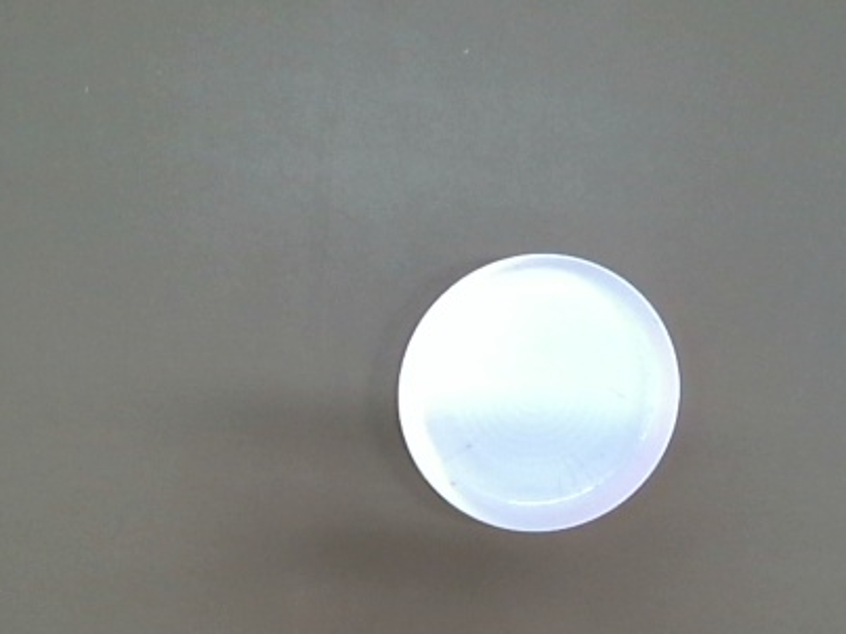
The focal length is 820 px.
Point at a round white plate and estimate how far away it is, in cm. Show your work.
Position in the image: (538, 385)
Endpoints: (399, 392), (679, 392)
Apparent span = 679 - 399 = 280 px
Real span: about 18.4 cm
Distance = focal length * real span / apparent span = 820 * 18.4 / 280 = 53.9 cm
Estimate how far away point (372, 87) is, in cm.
50.5
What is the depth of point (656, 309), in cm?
53.6
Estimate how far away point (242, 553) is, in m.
0.573
